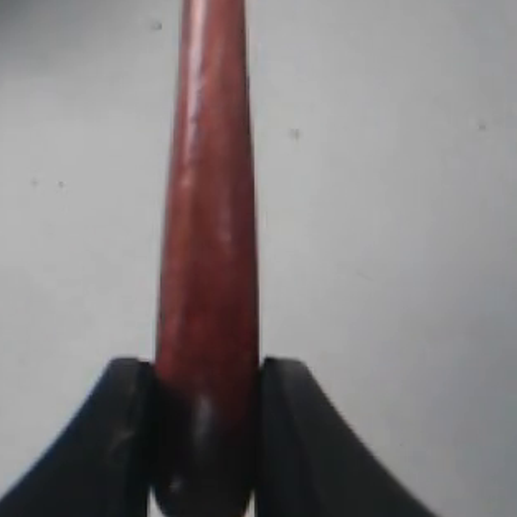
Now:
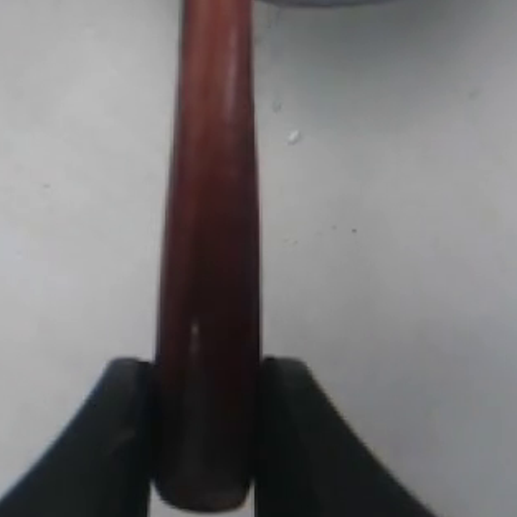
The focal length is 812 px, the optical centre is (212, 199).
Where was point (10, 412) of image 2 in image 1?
out of view
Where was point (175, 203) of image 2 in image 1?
moved
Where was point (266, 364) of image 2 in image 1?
on the gripper
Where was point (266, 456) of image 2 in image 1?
on the gripper
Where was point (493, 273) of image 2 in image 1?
hidden
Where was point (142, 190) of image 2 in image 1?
out of view
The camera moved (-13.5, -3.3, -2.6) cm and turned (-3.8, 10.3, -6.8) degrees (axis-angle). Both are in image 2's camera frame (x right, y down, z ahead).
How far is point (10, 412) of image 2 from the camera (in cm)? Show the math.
In image 1: out of view, so can't triangulate
Depth ≈ 24.4 cm
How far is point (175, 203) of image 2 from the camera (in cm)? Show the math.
In image 1: it moved, so can't triangulate
Depth ≈ 11.0 cm
